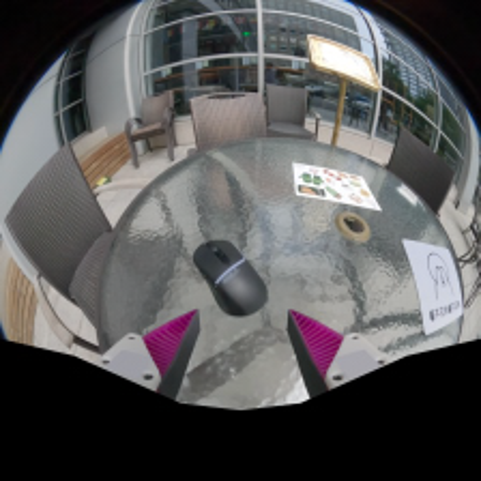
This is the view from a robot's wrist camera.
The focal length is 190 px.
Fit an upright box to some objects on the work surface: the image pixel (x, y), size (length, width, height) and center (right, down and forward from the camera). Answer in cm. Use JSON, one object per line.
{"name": "black computer mouse", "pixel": [237, 288], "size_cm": [10.6, 5.5, 3.9], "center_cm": [-1.7, 4.4, 22.7]}

